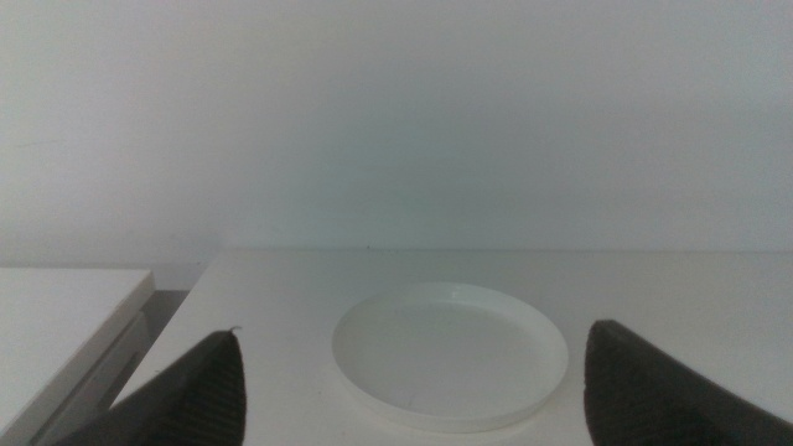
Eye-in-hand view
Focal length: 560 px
Measured along the approach axis, the fingertips are short of the white bowl seen at 449,353 by 11.6 in.
The left-right offset of the white bowl seen at 449,353 with respect to the end effector is 1.6 in to the right.
